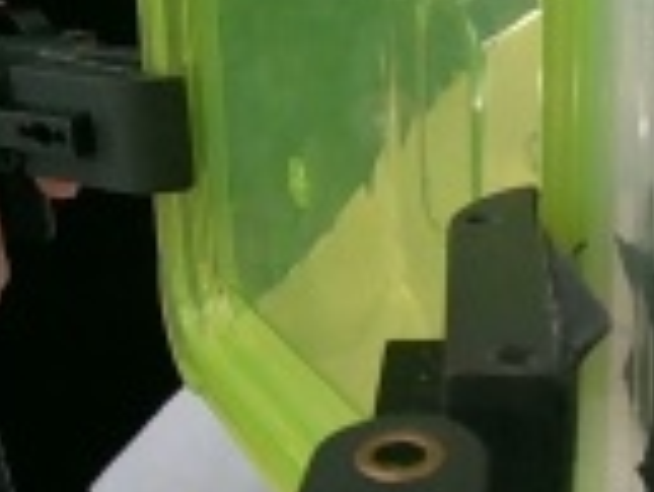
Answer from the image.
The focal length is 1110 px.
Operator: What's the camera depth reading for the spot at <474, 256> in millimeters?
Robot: 92 millimeters.
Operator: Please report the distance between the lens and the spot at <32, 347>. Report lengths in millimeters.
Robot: 1353 millimeters.
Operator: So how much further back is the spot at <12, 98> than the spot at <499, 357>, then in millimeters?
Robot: 164 millimeters.
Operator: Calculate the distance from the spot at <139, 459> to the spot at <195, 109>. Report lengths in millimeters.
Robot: 375 millimeters.
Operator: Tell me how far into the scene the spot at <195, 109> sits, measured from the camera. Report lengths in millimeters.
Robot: 236 millimeters.
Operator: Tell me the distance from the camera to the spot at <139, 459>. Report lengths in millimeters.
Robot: 579 millimeters.
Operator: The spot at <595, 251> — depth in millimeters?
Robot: 97 millimeters.
